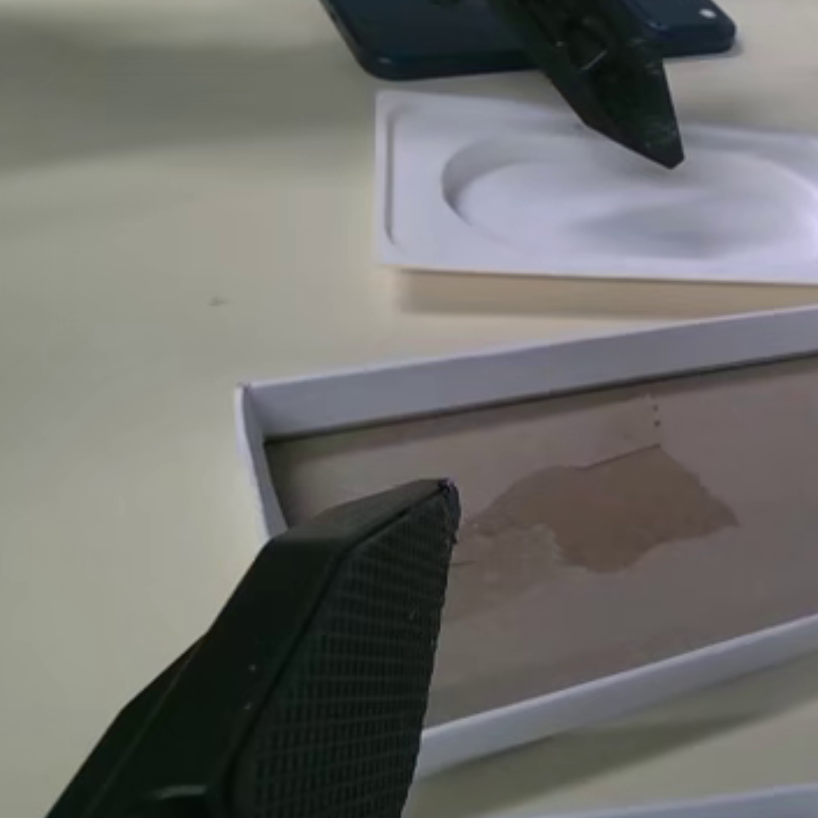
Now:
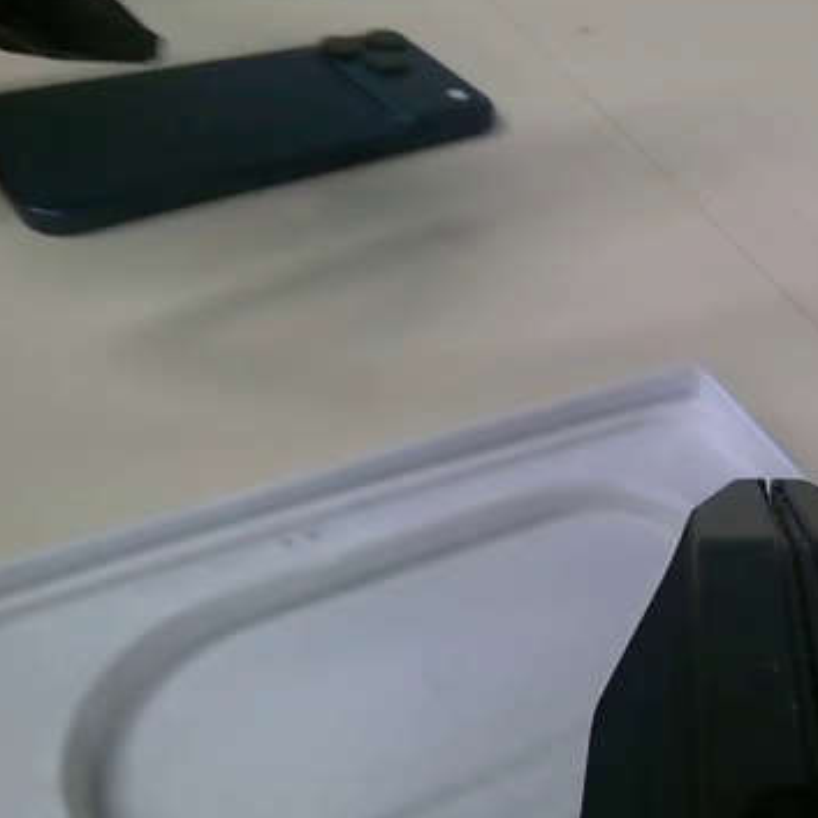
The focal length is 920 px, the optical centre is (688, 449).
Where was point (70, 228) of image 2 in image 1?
[391, 73]
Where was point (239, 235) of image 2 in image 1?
[518, 102]
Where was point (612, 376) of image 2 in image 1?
[810, 273]
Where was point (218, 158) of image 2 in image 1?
[510, 35]
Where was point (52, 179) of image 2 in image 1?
[382, 31]
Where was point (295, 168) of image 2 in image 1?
hidden
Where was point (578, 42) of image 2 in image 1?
out of view
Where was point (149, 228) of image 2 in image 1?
[448, 84]
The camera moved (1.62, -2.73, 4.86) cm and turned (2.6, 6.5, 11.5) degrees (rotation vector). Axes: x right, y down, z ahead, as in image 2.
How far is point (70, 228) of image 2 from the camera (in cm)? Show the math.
In image 1: (391, 73)
Lens distortion: too large to triangulate
Estimated depth: about 26.6 cm
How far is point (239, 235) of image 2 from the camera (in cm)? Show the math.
In image 1: (518, 102)
Lens distortion: small
With the camera's turn undone = (518, 102) rotated by (-2.6, -6.5, -11.5) degrees = (348, 190)
Disparity in x = 348 - 239 = 109 px
Pixels from centre = 348 - 688 = -340 px
Depth = (focal length * move right - pixels from centre * move ahead) / disparity = (920 * 1.62 - (-340) * 4.86) / 109 = (1490.4 - (-1652.4)) / 109 = 3142.8 / 109 = 28.8 cm
